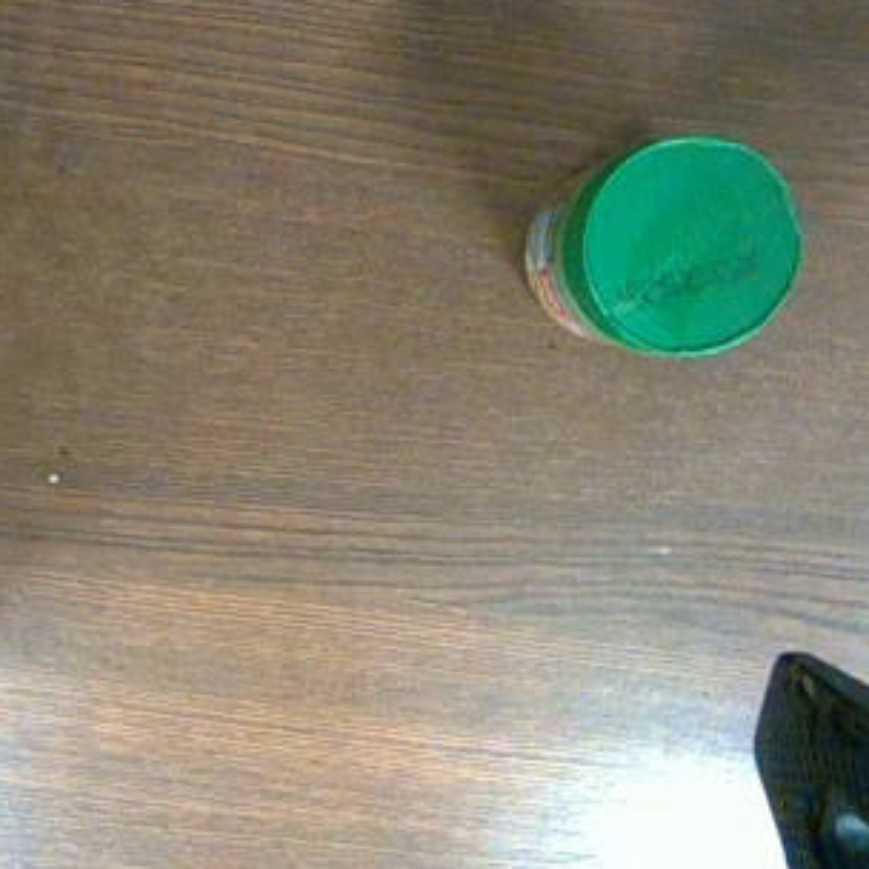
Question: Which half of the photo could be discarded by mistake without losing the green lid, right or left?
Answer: Left

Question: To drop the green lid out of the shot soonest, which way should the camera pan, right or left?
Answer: Left

